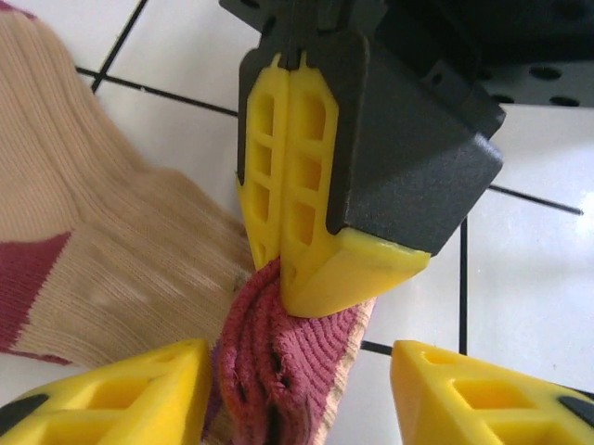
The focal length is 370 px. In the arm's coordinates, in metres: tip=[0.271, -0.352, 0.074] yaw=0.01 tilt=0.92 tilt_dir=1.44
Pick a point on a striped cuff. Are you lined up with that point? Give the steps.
Striped cuff: pixel (278, 362)
Spot straight below the gripper: (300, 358)
Offset right in the image ≈ -0.006 m
Offset up in the image ≈ -0.001 m
Image right, in the arm's axes = (cos(yaw), sin(yaw)) = (cos(0.01), sin(0.01)) = (1.000, 0.010)
Image up, in the arm's axes = (-sin(yaw), cos(yaw)) = (-0.010, 1.000)
Move = offset right × image right + offset up × image up = -0.006 × (1.000, 0.010) + (-0.001) × (-0.010, 1.000) = (-0.006, -0.001) m
New position = tip + move = (0.271, -0.352) + (-0.006, -0.001) = (0.265, -0.353) m
Length of the move = √((-0.006)² + (-0.001)²) = 0.006 m
Lined up (within 0.02 m)? 0.006 < 0.02, so yes
